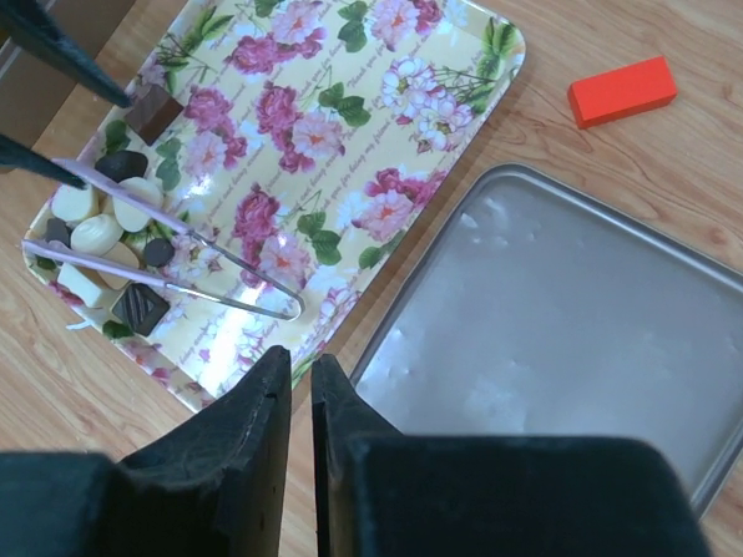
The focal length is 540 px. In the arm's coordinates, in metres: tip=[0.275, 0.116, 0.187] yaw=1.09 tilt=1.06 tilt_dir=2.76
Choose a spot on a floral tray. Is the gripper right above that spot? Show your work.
Floral tray: at (339, 94)
Going straight down, the gripper lands at: (365, 375)
Error right in the picture: about -0.012 m
Error up in the picture: about 0.177 m
Picture right, in the arm's axes = (cos(yaw), sin(yaw)) = (cos(1.09), sin(1.09)) = (0.462, 0.887)
Picture up, in the arm's axes = (-sin(yaw), cos(yaw)) = (-0.887, 0.462)
Move = error right * picture right + error up * picture up = -0.012 * (0.462, 0.887) + 0.177 * (-0.887, 0.462) = (-0.163, 0.071) m
Goal = tip + move = (0.275, 0.116) + (-0.163, 0.071) = (0.112, 0.187) m
Length of the move = sqrt((-0.163)^2 + 0.071^2) = 0.178 m
Lined up (within 0.02 m)? 0.178 >= 0.02, so no
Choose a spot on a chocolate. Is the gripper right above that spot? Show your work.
Chocolate: at (141, 308)
Going straight down, the gripper lands at: (365, 375)
Error right in the picture: about -0.140 m
Error up in the picture: about 0.043 m
Picture right, in the arm's axes = (cos(yaw), sin(yaw)) = (cos(1.09), sin(1.09)) = (0.462, 0.887)
Picture up, in the arm's axes = (-sin(yaw), cos(yaw)) = (-0.887, 0.462)
Move = error right * picture right + error up * picture up = -0.140 * (0.462, 0.887) + 0.043 * (-0.887, 0.462) = (-0.103, -0.104) m
Goal = tip + move = (0.275, 0.116) + (-0.103, -0.104) = (0.172, 0.012) m
Length of the move = sqrt((-0.103)^2 + (-0.104)^2) = 0.146 m
Lined up (within 0.02 m)? 0.146 >= 0.02, so no
